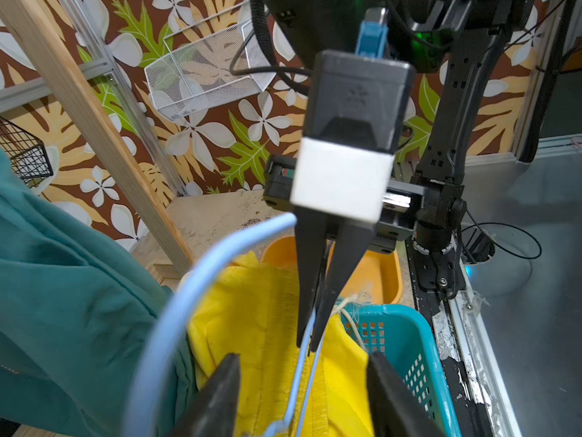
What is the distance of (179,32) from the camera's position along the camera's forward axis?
2.137 ft

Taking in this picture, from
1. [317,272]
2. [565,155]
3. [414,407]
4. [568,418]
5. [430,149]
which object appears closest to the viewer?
[414,407]

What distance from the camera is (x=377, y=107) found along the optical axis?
74 millimetres

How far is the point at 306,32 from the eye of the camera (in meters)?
0.15

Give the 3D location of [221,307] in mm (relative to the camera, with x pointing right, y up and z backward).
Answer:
(-84, -101, -323)

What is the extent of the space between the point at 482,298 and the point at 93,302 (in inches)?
19.18

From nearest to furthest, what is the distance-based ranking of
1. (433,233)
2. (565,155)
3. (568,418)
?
(568,418)
(433,233)
(565,155)

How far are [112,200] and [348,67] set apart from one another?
832mm

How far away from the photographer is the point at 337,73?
0.248 ft

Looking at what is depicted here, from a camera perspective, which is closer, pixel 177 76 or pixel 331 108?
pixel 331 108

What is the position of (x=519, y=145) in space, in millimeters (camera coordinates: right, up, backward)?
(549, 165, -598)

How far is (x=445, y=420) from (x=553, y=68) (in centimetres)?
64.2

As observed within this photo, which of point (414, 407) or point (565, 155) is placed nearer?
point (414, 407)

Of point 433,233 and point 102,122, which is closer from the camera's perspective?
point 102,122

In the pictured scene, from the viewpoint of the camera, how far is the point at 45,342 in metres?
0.16

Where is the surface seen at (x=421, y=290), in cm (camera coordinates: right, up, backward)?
(22.6, -11.6, -43.7)

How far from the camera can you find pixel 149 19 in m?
0.65

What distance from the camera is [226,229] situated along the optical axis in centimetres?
70.7

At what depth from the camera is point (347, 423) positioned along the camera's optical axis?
245 mm

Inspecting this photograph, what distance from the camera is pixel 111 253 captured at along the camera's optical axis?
190mm

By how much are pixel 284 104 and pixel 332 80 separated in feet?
2.20

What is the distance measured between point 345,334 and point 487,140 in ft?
2.07

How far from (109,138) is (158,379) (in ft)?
1.29
